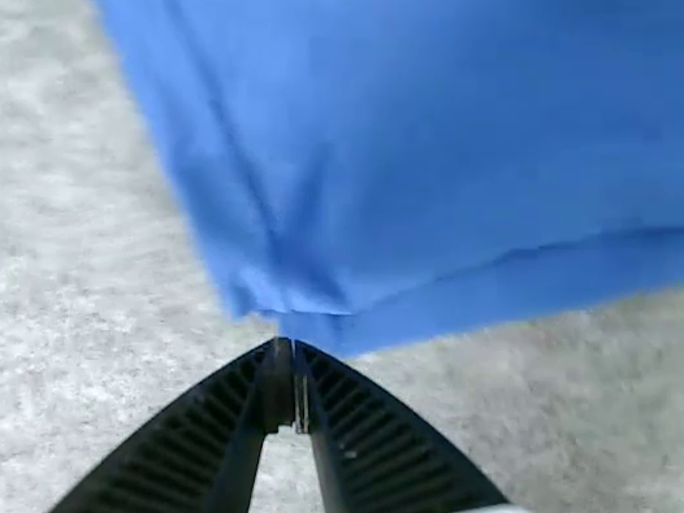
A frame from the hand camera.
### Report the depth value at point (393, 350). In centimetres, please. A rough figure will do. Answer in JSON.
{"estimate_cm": 18}

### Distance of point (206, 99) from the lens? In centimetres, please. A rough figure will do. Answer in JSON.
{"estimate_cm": 15}

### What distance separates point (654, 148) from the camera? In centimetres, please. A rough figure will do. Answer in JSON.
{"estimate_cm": 16}

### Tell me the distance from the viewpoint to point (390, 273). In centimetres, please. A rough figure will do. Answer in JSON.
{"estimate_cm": 17}

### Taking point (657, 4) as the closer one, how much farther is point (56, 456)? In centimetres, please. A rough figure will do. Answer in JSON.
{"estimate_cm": 4}

